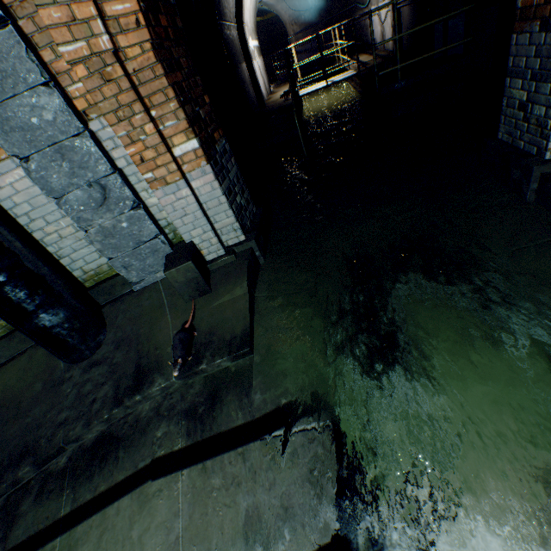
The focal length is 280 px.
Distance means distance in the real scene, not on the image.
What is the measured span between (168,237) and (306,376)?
89.8 inches

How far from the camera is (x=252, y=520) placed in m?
1.68

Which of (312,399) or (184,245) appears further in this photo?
(184,245)

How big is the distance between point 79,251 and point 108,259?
0.94ft

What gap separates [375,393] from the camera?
2.18 metres

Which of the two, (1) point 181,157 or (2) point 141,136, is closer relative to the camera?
(2) point 141,136

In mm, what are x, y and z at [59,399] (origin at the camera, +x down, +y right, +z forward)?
(1278, -2231, 2850)

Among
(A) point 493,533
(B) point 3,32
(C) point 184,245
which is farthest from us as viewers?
(C) point 184,245

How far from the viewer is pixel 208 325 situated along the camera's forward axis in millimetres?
2939

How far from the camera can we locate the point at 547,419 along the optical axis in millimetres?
1756

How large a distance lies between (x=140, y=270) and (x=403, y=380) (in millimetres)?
2965

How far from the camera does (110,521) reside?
6.40 feet

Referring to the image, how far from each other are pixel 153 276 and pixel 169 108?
1.83 meters

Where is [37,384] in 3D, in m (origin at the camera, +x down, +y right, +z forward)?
(1.19, -2.59, 3.00)

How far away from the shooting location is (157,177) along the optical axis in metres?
2.85

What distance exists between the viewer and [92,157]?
2562 mm

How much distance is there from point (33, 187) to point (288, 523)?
355cm

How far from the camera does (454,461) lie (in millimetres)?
1798

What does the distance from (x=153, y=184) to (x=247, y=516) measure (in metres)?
2.93

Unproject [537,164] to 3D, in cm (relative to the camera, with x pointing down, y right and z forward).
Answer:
(-109, 257, 271)

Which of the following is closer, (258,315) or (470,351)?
(470,351)

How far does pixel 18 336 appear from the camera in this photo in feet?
10.3

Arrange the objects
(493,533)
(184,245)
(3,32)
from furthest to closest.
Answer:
(184,245), (3,32), (493,533)
